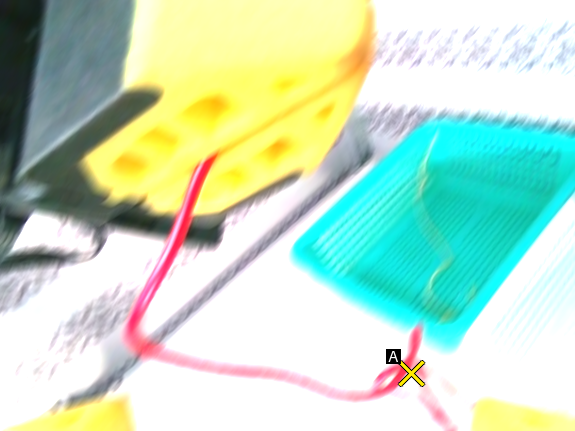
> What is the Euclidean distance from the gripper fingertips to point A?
approximately 17.5 inches
